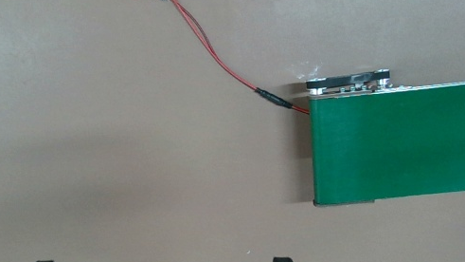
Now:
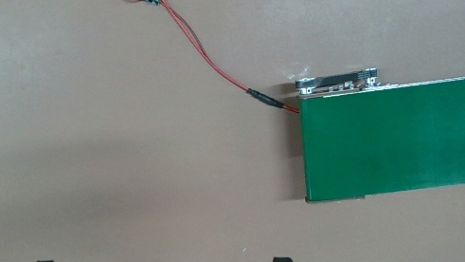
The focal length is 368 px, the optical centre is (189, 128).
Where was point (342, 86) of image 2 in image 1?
[354, 87]
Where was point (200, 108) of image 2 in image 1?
[206, 107]
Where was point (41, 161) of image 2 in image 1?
[42, 159]
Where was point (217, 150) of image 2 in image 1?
[223, 150]
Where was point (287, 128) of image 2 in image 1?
[295, 129]
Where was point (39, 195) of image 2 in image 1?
[39, 193]
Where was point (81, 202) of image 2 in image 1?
[83, 201]
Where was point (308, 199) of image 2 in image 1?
[316, 202]
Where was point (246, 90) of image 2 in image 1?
[254, 89]
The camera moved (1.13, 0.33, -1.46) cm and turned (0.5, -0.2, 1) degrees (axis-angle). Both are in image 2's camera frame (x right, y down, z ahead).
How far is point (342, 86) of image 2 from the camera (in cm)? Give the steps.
Same point in image 1: (354, 87)
Lens distortion: small
Corrected for the turn = (354, 87) rotated by (-0.5, 0.2, -1) degrees = (355, 87)
Disparity in x = 355 - 342 = 13 px
Pixels from centre = 355 - 189 = 166 px
Depth = (focal length × move right - pixels from centre × move ahead) / disparity = (368 × 1.13 - 166 × (-1.46)) / 13 = (415.84 - (-242.36)) / 13 = 658.2 / 13 = 50.6 cm
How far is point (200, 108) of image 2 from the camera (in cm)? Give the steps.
Same point in image 1: (206, 107)
Lens distortion: small
Corrected for the turn = (206, 107) rotated by (-0.5, 0.2, -1) degrees = (207, 110)
Disparity in x = 207 - 200 = 7 px, too small to triangulate
Depth by eye ≈ 58.1 cm
